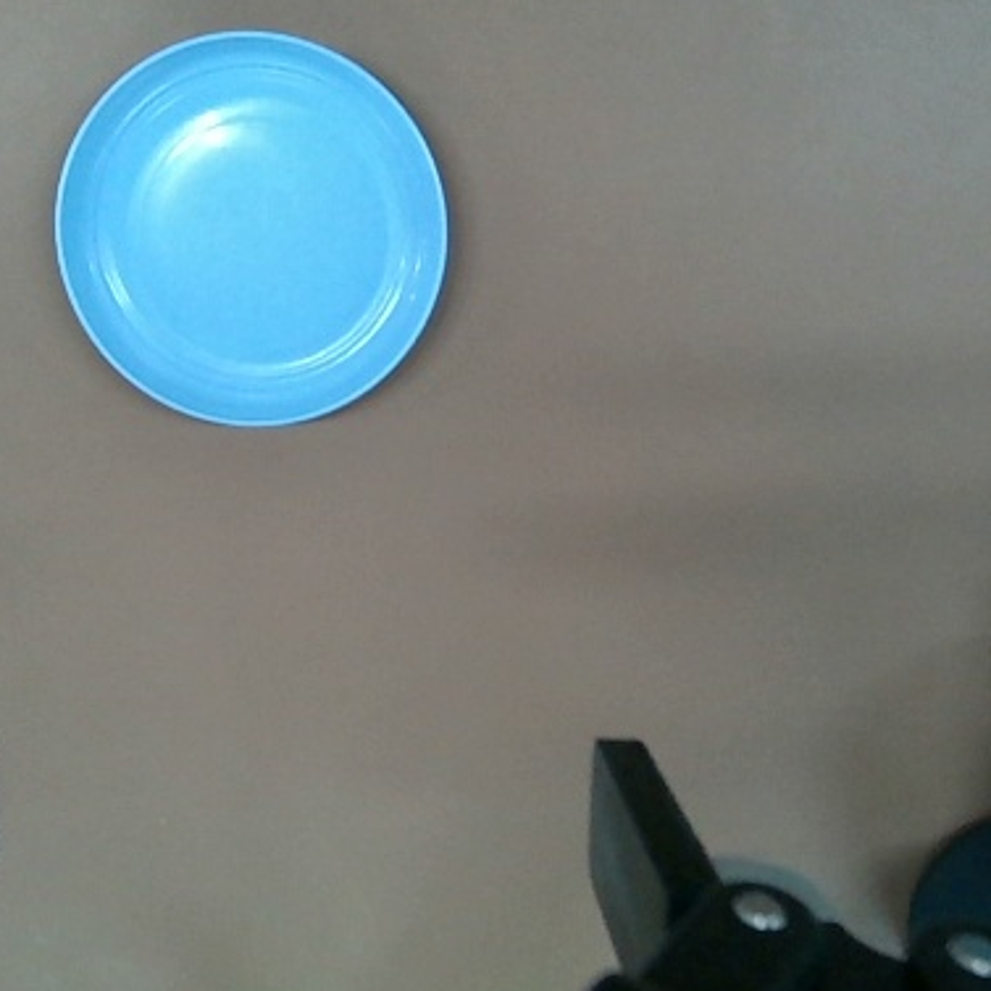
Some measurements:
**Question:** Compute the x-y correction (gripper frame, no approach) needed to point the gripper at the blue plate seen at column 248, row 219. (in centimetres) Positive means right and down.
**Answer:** [-4.9, -10.7]

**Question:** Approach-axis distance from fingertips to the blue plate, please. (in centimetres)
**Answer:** 38.1

